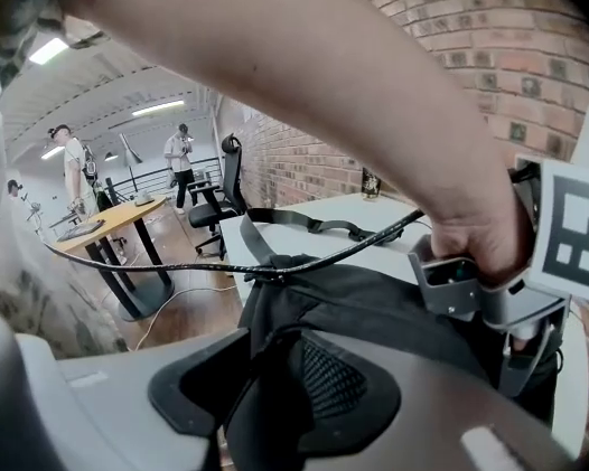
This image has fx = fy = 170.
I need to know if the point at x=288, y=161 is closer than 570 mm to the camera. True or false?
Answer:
False
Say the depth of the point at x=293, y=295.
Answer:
~175 mm
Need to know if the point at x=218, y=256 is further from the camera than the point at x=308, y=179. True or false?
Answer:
True
